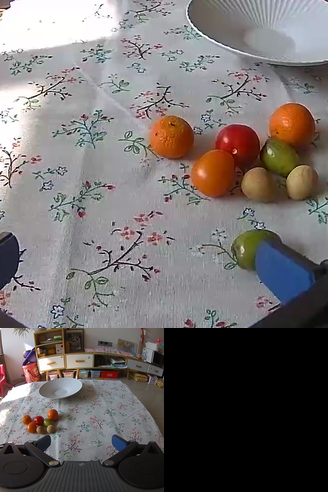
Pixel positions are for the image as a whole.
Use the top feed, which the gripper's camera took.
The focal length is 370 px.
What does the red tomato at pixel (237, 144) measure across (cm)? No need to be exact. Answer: 4 centimeters wide.
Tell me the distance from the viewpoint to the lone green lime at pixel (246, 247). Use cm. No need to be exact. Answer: I'd estimate 22 centimeters.
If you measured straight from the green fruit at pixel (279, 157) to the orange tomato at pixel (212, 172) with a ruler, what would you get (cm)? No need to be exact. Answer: About 6 centimeters apart.
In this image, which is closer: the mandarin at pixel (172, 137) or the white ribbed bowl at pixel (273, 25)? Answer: The mandarin, by the look of it.
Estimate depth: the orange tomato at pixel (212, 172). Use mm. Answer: The orange tomato at pixel (212, 172) sits about 271 millimeters away.
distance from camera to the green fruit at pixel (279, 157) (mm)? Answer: Looks like 279 millimeters.
